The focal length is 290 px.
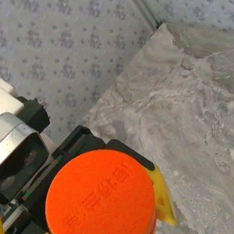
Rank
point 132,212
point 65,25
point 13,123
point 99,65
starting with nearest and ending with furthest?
point 132,212 → point 13,123 → point 65,25 → point 99,65

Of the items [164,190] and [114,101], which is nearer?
[164,190]

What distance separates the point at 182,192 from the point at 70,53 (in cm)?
49.4

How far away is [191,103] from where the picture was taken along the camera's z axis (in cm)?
61.6

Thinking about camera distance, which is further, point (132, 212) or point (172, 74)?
point (172, 74)

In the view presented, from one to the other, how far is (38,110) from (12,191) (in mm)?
50

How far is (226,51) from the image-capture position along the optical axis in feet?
2.093

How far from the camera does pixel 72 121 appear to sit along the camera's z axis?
883 millimetres

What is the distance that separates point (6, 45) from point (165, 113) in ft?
1.378

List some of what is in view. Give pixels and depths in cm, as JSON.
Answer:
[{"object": "orange cap", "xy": [101, 206], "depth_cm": 12.5}]

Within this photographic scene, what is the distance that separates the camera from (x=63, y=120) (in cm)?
86.4

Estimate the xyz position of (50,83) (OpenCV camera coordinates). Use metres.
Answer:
(-0.185, -0.094, 0.801)

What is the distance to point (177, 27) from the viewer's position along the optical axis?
795 mm

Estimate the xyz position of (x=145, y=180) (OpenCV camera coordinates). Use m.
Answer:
(0.013, 0.029, 0.129)

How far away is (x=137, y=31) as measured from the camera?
2.927 feet

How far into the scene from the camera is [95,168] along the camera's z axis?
0.443ft

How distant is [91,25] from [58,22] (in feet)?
0.324

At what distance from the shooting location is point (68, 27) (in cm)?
77.4
